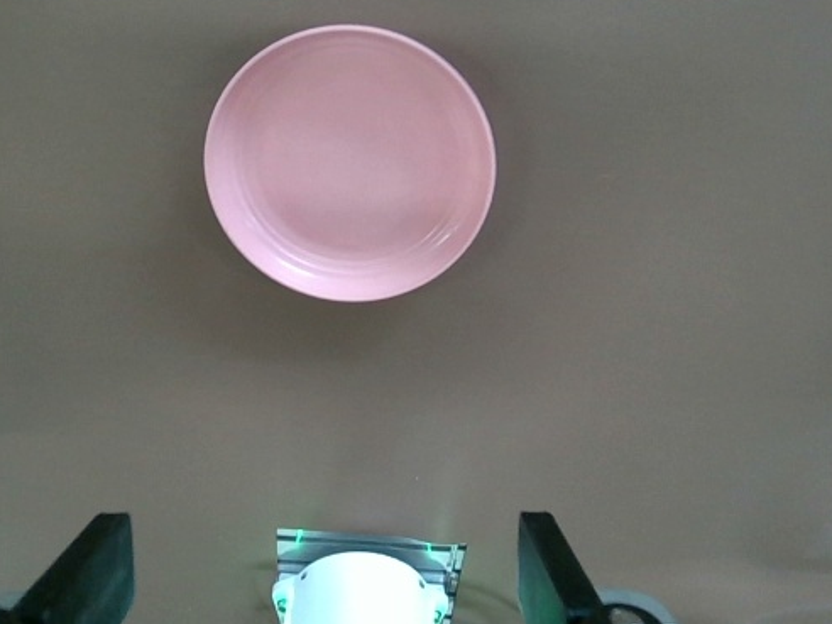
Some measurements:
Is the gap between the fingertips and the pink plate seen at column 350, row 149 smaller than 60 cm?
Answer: yes
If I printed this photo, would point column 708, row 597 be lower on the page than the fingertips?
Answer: yes
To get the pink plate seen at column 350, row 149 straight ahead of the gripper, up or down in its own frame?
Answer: up
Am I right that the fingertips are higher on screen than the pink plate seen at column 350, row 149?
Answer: no
